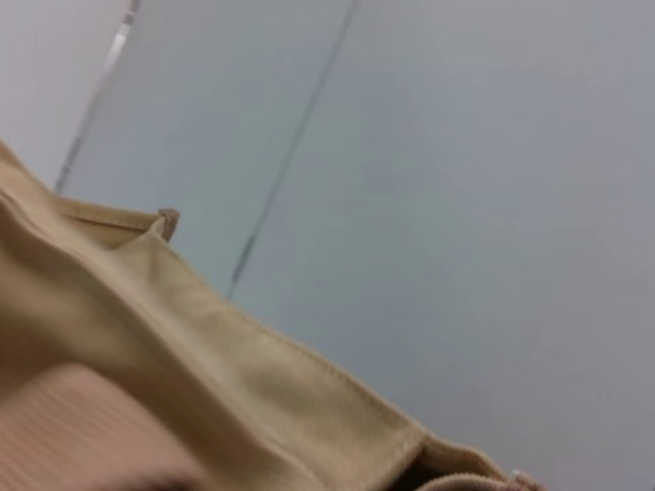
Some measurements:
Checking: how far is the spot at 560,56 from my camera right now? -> 48 cm
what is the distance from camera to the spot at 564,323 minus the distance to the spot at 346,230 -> -12 cm
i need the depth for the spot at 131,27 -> 85 cm
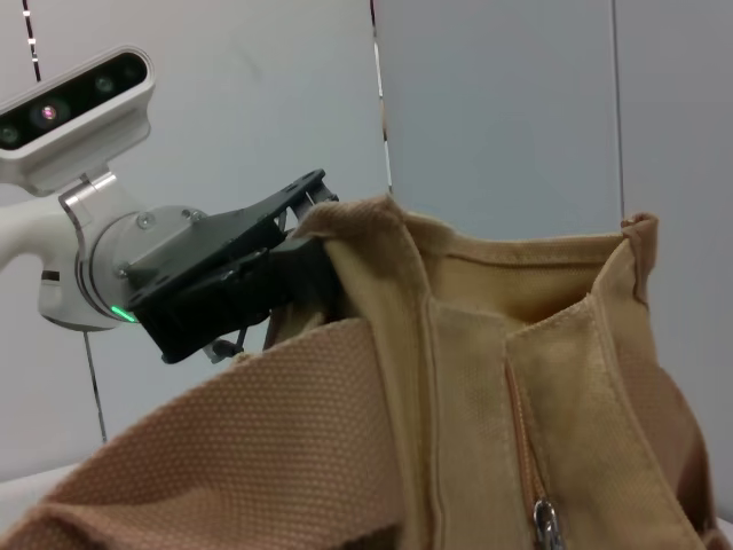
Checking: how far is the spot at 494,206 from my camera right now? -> 78 cm
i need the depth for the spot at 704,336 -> 57 cm
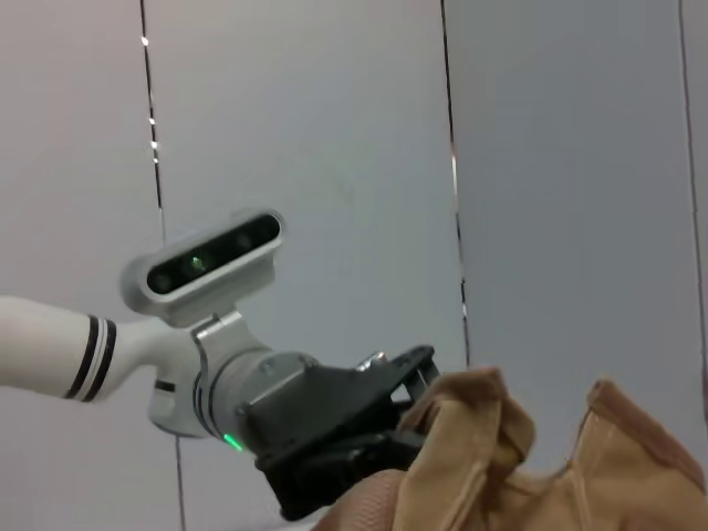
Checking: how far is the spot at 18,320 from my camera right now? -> 42 cm
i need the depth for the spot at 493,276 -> 90 cm
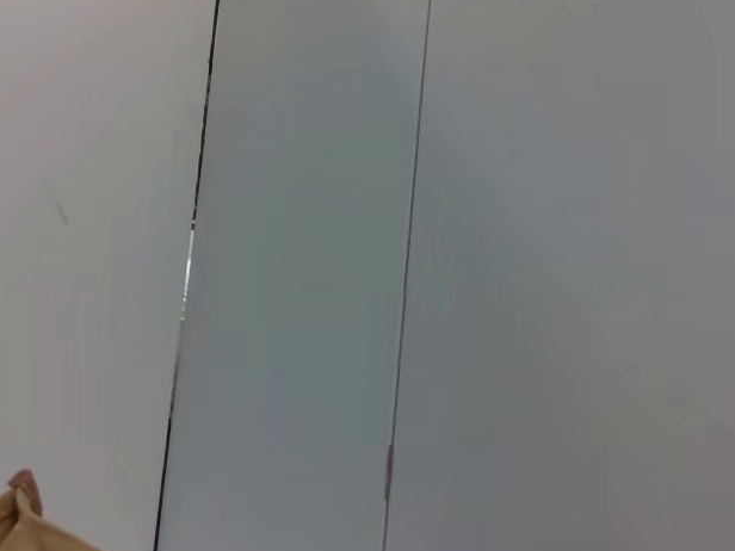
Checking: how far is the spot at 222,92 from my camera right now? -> 94 cm
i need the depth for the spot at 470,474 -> 61 cm
